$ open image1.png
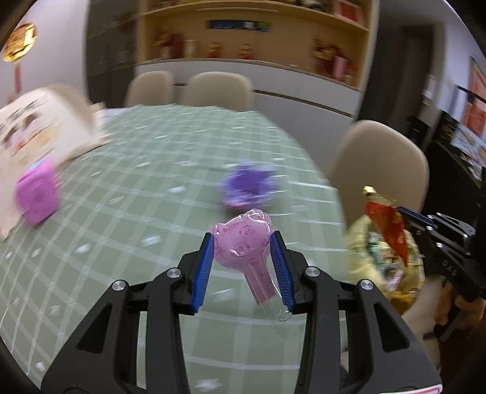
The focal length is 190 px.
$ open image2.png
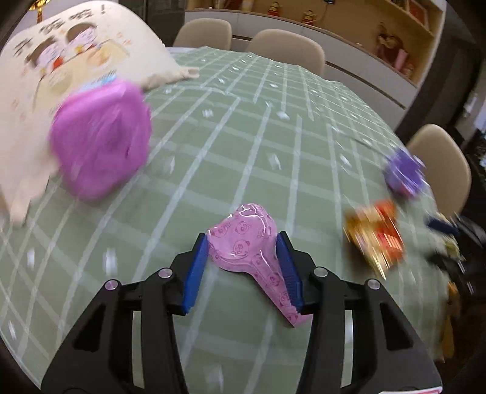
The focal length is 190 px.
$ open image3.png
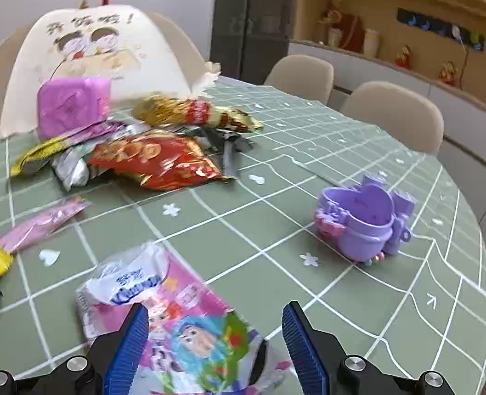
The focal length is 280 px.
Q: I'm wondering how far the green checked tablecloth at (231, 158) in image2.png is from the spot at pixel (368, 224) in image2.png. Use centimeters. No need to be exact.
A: about 14 cm
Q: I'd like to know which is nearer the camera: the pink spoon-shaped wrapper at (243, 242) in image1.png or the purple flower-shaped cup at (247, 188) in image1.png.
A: the pink spoon-shaped wrapper
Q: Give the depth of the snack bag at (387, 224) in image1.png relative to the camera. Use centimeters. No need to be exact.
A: about 13 cm
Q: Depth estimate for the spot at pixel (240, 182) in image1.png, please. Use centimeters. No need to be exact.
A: about 26 cm
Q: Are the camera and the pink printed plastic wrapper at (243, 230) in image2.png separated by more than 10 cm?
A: yes
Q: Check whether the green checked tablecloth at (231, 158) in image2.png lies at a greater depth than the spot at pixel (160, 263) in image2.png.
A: yes
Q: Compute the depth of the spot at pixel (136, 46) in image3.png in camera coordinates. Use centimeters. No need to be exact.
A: about 46 cm
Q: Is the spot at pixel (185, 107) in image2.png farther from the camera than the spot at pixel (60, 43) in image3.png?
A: no
